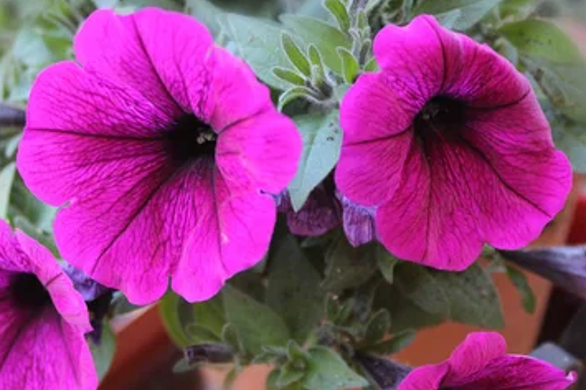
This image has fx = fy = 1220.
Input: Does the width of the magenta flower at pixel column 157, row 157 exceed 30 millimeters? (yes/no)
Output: yes
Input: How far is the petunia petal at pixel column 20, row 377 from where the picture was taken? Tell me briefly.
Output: Roughly 289 millimeters.
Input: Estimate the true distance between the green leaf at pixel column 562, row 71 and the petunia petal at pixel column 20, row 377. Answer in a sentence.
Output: I'd say 166 millimeters.
